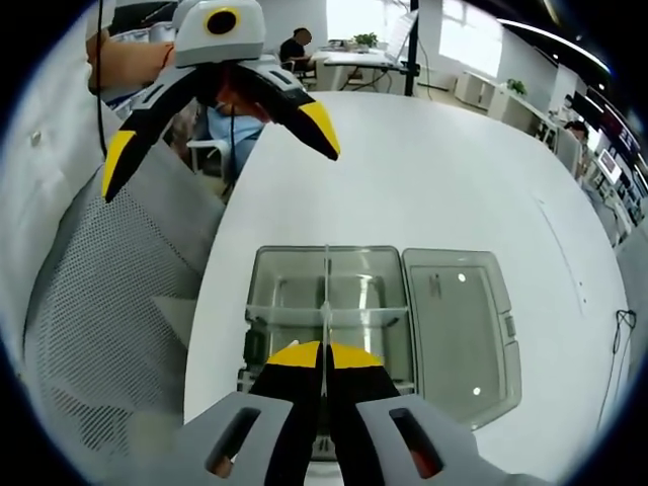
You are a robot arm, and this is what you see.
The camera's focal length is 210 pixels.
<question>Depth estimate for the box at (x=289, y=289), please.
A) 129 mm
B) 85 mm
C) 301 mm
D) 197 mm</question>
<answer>D)</answer>
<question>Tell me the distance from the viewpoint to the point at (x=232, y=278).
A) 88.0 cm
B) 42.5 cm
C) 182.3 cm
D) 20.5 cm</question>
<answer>D)</answer>
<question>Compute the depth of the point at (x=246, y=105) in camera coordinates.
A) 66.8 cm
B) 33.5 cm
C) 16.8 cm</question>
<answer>C)</answer>
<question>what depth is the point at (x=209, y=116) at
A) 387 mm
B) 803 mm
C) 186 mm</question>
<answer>B)</answer>
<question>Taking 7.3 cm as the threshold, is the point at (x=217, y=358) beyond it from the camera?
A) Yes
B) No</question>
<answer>A)</answer>
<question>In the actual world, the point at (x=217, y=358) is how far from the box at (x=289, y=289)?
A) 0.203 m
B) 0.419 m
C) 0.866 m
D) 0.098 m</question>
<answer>D)</answer>
